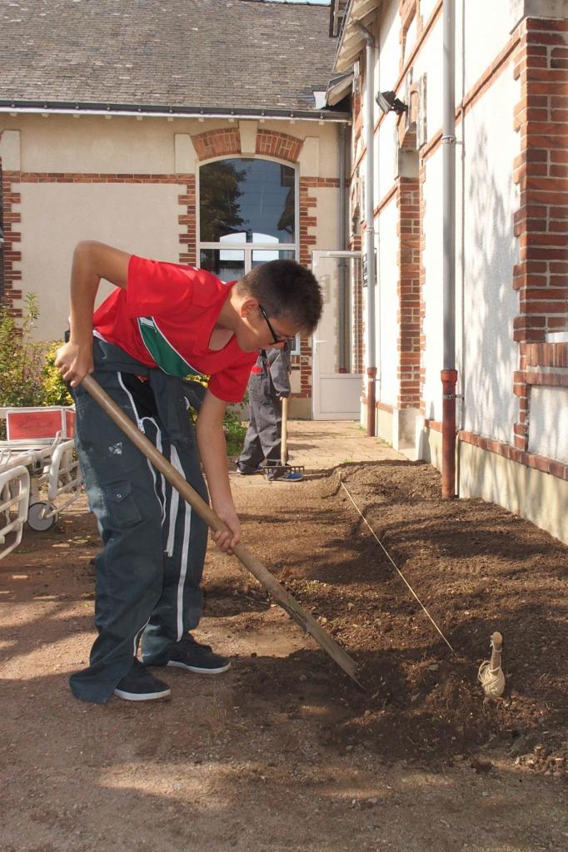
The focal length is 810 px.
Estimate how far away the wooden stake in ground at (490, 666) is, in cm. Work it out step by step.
Edges: (493, 632), (497, 699)
Physical size ≈ 25.2 cm
Size in the image = sqrt((497 - 493)^2 + (699 - 632)^2) = 67 px
Depth = focal length * physical size / size in the image = 810 * 25.2 / 67 = 304.7 cm
